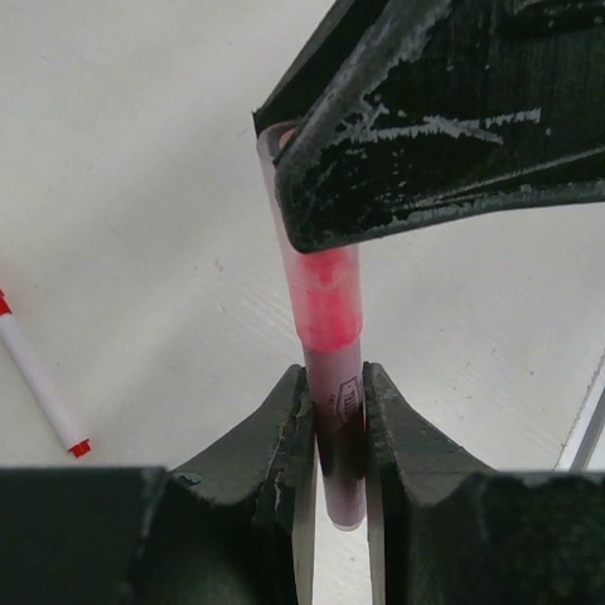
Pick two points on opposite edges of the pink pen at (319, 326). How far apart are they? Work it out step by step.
Real size ~ 1.3 cm
Edge pixels: (296, 331), (361, 318)
Size in the image = sqrt((361 - 296)**2 + (331 - 318)**2) = 66 px
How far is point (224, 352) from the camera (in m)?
0.279
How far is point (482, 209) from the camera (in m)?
0.076
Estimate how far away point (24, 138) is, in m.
0.275
